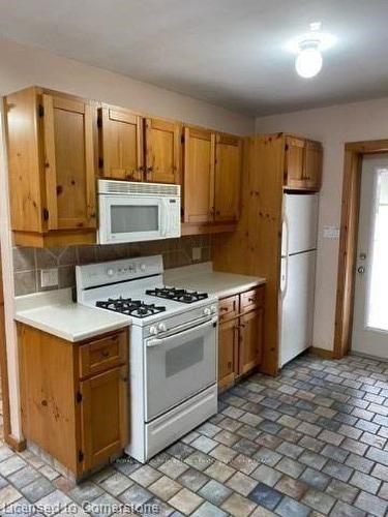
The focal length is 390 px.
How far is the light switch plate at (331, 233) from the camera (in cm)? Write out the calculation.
Edges: (323, 232), (339, 232)
Physical size ~ 16.6 cm
Size in the image = 339 - 323 = 16 px
Depth = focal length * physical size / size in the image = 390 * 16.6 / 16 = 404.6 cm
